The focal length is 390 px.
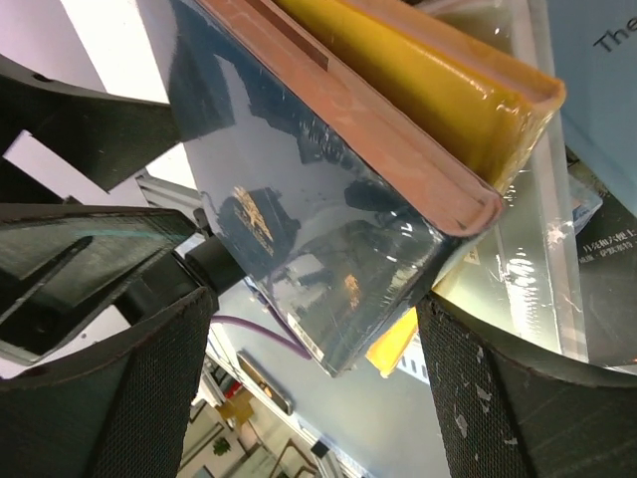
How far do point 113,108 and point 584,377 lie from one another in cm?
22.4

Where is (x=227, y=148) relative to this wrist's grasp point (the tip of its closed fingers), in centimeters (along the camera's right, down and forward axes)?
(-3.2, -5.6, 0.1)

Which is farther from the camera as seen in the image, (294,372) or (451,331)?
(294,372)

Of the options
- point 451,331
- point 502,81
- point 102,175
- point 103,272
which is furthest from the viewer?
point 102,175

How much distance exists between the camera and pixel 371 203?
9.3 centimetres

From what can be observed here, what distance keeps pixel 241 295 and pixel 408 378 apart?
299mm

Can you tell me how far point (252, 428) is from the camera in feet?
14.54

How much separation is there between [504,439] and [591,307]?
13.7 centimetres

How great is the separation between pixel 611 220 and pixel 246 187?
0.14 meters

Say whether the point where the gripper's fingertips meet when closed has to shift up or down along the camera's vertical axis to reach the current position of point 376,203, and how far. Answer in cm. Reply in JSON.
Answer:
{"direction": "up", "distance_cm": 2.9}

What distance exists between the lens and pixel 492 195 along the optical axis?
3.30 inches

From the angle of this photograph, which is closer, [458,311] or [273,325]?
[458,311]

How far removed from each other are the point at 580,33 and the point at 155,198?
0.63 meters

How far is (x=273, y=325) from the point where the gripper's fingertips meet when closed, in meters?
0.42

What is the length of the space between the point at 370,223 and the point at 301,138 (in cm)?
2.9

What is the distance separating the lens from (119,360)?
81mm

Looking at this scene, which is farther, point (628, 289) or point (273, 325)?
point (273, 325)

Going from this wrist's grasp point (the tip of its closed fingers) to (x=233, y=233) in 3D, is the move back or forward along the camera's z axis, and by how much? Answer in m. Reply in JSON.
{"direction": "forward", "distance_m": 0.056}

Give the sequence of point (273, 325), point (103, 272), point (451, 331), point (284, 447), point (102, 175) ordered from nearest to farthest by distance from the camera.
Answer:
1. point (451, 331)
2. point (103, 272)
3. point (102, 175)
4. point (273, 325)
5. point (284, 447)

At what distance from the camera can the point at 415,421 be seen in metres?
0.41

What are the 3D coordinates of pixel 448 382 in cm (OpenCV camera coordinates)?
(3.7, 4.0, 10.9)

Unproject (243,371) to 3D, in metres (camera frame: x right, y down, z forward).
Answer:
(-0.166, 0.299, 0.880)

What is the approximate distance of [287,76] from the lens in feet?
0.32

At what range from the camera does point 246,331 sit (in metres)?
0.68

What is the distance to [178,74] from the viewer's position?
15.1 cm

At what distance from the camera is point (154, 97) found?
442 millimetres

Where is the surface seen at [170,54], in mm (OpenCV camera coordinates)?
(-55, -71, 147)
